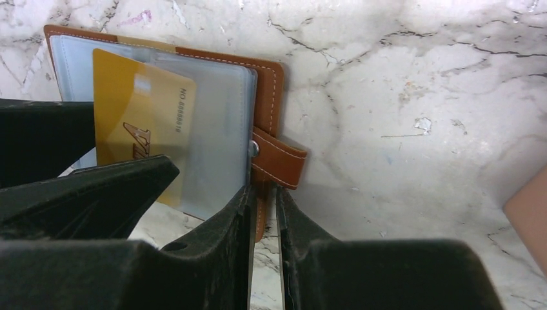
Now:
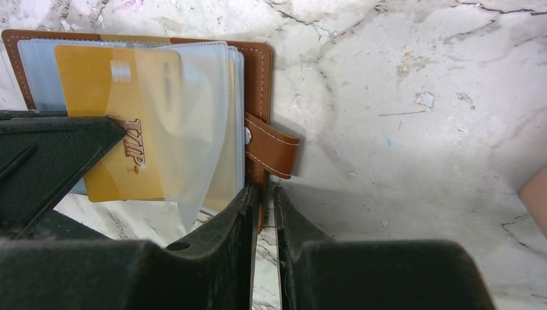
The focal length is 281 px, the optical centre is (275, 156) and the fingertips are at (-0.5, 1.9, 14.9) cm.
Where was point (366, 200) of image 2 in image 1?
[367, 212]
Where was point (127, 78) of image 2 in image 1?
[146, 92]
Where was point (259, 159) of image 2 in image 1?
[266, 171]
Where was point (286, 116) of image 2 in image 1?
[293, 134]
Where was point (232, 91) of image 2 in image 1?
[242, 107]
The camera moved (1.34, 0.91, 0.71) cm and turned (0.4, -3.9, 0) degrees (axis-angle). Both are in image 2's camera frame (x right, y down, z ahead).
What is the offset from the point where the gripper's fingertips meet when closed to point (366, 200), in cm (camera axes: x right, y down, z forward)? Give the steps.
Match in image 1: (367, 212)
Lens distortion: small
Corrected for the turn = (367, 212) rotated by (-0.4, 3.9, 0) degrees = (389, 215)
Parallax in x = 389 - 366 = 23 px
Pixels from centre = 389 - 275 = 114 px
Depth = (focal length × move right - pixels from centre × move ahead) / parallax = (281 × 1.34 - 114 × 0.71) / 23 = (376.54 - 80.94) / 23 = 295.6 / 23 = 12.9 cm
Right of the camera = (x - centre x) × depth / focal length = (366 - 275) × 12.9 / 281 = 4.2 cm
Down from the camera = (y - centre y) × depth / focal length = (200 - 156) × 12.9 / 281 = 2.0 cm
Offset = (right, down, depth) - fingertips = (4.2, 2.0, 12.9) - (-0.5, 1.9, 14.9) = (4.7, 0.1, -2.0) cm
Is that point where the fingertips would close? maybe
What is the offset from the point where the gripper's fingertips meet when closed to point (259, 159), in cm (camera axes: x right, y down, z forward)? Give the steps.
Match in image 1: (266, 171)
Lens distortion: small
Corrected for the turn = (266, 171) rotated by (-0.4, 3.9, 0) degrees = (285, 173)
Parallax in x = 285 - 259 = 26 px
Pixels from centre = 285 - 275 = 10 px
Depth = (focal length × move right - pixels from centre × move ahead) / parallax = (281 × 1.34 - 10 × 0.71) / 26 = (376.54 - 7.1) / 26 = 369.44 / 26 = 14.2 cm
Right of the camera = (x - centre x) × depth / focal length = (259 - 275) × 14.2 / 281 = -0.8 cm
Down from the camera = (y - centre y) × depth / focal length = (159 - 156) × 14.2 / 281 = 0.2 cm
Offset = (right, down, depth) - fingertips = (-0.8, 0.2, 14.2) - (-0.5, 1.9, 14.9) = (-0.3, -1.7, -0.7) cm
Is that point where the fingertips would close? maybe
